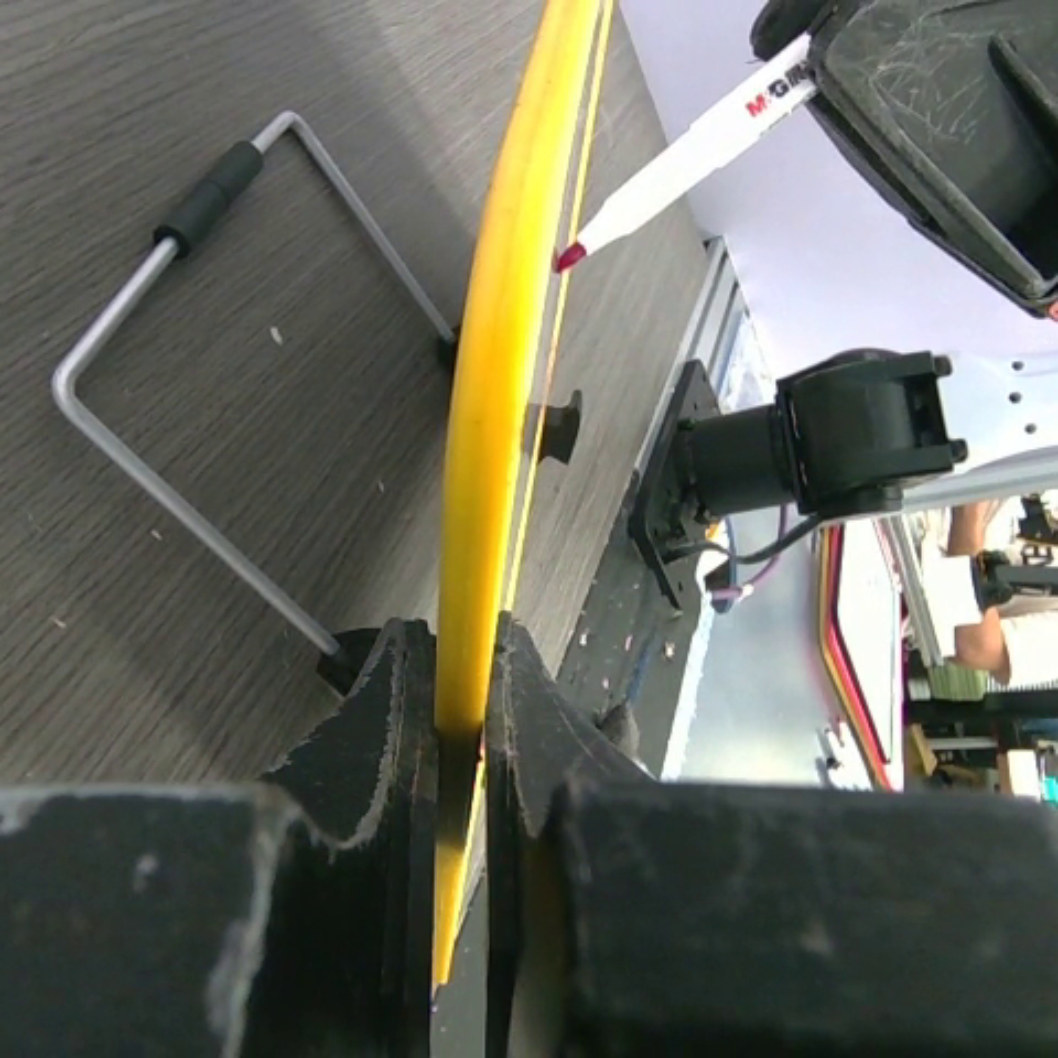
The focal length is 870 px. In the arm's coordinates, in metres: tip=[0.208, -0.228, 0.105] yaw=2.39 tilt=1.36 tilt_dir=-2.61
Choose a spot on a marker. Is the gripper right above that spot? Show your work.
Marker: pixel (776, 89)
Where the gripper would land: (118, 692)
Gap right in the picture ≈ 0.018 m
Gap up in the picture ≈ 0.100 m
Picture right, in the arm's axes = (cos(yaw), sin(yaw)) = (cos(2.39), sin(2.39)) = (-0.731, 0.683)
Picture up, in the arm's axes = (-sin(yaw), cos(yaw)) = (-0.683, -0.731)
Move = gap right × picture right + gap up × picture up = 0.018 × (-0.731, 0.683) + 0.100 × (-0.683, -0.731) = (-0.081, -0.061) m
Goal = tip + move = (0.208, -0.228) + (-0.081, -0.061) = (0.127, -0.289) m
Distance to move = √((-0.081)² + (-0.061)²) = 0.101 m
Lined up (within 0.02 m)? 0.101 ≥ 0.02, so no
